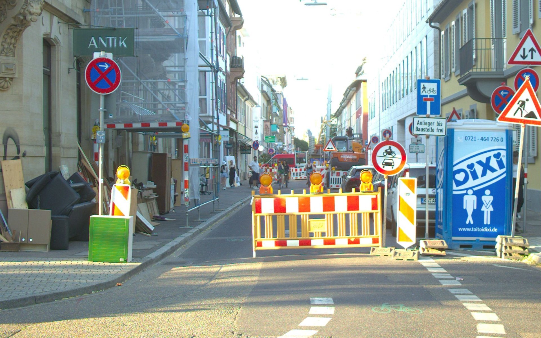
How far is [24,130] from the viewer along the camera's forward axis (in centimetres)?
1690

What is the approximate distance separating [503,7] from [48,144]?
1851 centimetres

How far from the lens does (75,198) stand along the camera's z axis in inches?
666

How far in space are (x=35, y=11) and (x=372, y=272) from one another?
714 centimetres

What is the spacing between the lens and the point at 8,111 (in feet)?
54.8

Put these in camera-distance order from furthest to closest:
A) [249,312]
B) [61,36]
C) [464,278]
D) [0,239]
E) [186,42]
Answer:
[186,42]
[61,36]
[0,239]
[464,278]
[249,312]

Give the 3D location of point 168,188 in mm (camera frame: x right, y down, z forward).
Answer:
(-2863, 661, 27680)

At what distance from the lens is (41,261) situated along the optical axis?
14.5 meters

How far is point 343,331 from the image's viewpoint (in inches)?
343

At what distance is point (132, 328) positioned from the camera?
29.7ft

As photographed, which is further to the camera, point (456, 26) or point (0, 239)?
point (456, 26)

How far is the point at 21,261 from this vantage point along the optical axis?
14399mm

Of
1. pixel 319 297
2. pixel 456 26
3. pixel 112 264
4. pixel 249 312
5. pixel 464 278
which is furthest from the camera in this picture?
pixel 456 26

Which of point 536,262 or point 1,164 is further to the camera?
point 1,164

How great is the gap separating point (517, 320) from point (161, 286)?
15.8ft

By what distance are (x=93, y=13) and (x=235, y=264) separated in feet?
31.8

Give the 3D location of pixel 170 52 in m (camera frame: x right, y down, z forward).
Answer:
(-2.54, -2.90, 24.90)

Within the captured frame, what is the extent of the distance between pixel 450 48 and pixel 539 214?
18662 millimetres

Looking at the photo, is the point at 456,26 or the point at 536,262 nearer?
the point at 536,262

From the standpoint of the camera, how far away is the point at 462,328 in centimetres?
900

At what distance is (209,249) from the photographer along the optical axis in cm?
1796

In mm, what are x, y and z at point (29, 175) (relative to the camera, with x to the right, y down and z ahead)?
(-4178, 176, 16885)

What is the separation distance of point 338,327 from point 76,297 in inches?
149
